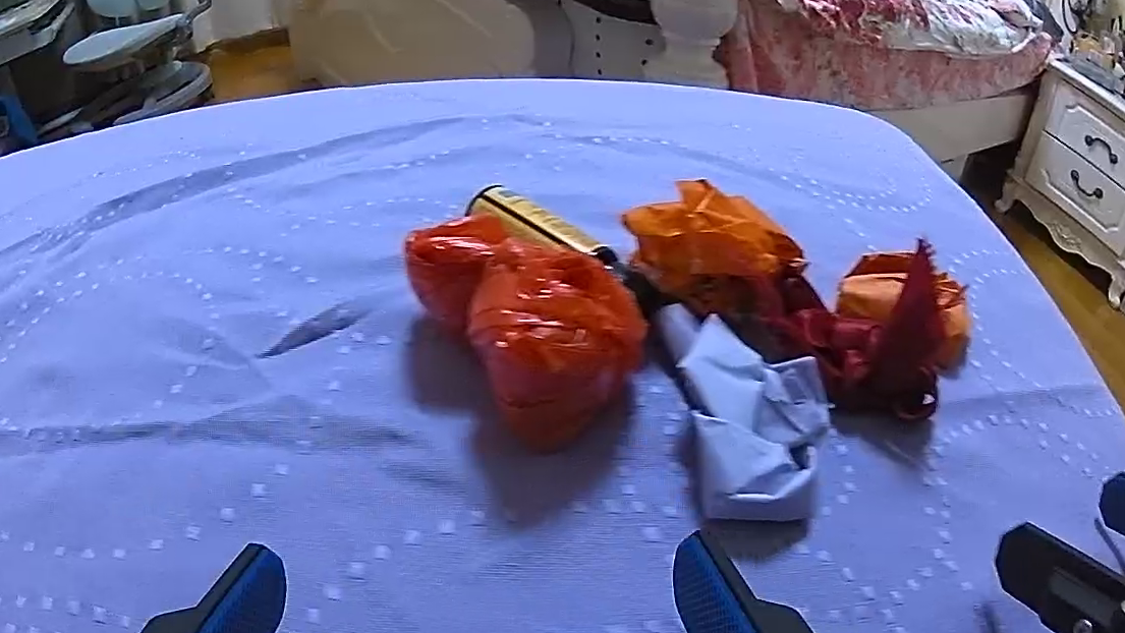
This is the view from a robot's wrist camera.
Width-wise, the red plastic bag at (x=556, y=331) comes in at 4.3 centimetres.
As for the red plastic bag at (x=556, y=331) and the purple bedspread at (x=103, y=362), the farther away is the purple bedspread.
